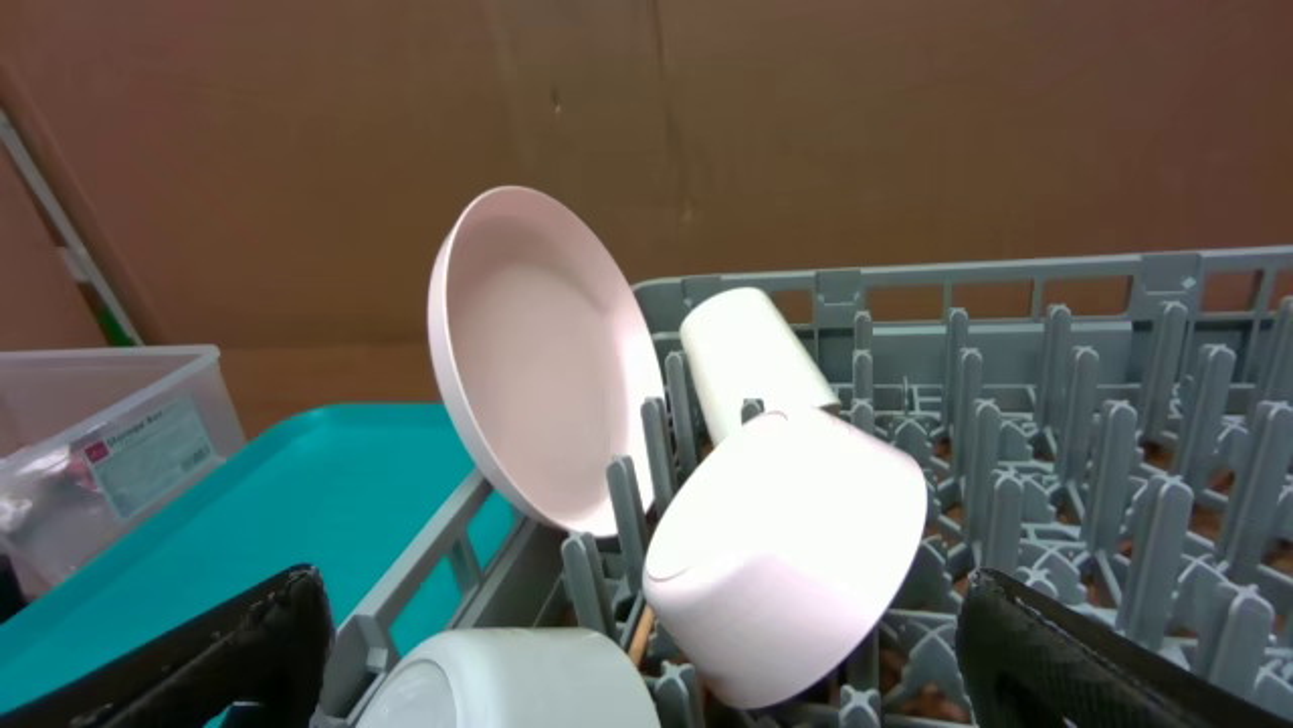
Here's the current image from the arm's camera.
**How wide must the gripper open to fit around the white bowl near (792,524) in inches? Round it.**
4 inches

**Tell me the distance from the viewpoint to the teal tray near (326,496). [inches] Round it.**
19 inches

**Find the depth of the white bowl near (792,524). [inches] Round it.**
8 inches

